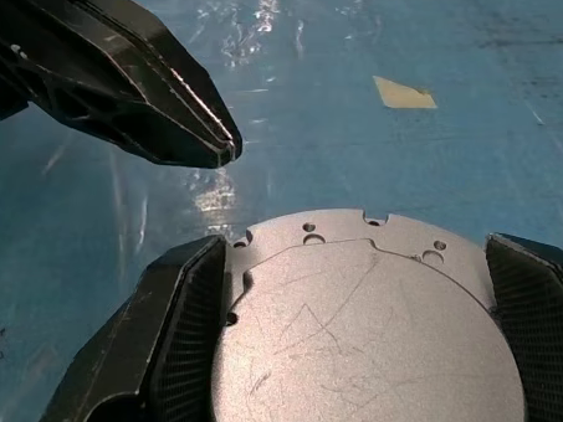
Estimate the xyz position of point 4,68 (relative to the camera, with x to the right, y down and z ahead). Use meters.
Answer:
(-0.066, -0.034, 0.118)

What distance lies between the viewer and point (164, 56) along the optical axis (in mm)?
104

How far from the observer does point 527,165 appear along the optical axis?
0.196m

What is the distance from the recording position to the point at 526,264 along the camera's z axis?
0.279ft

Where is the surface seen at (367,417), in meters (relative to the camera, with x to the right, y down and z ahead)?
(0.013, 0.031, 0.074)

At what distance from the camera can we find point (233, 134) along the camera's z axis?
0.335ft

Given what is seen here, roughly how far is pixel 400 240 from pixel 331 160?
9.6cm

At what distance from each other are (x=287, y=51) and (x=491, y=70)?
0.107 metres

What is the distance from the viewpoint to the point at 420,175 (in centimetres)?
19.1

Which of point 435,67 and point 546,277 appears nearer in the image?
point 546,277

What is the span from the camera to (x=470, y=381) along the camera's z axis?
7.8 centimetres

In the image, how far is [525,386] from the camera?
0.269 ft

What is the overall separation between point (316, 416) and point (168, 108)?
0.209 feet

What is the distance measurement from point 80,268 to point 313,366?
108 mm

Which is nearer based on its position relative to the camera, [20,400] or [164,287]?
[164,287]

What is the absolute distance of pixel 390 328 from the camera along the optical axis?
0.279 feet

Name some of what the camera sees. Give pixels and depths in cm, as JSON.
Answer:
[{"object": "smooth grey lid", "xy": [367, 365], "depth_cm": 8.0}]

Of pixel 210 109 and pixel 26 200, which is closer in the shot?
pixel 210 109
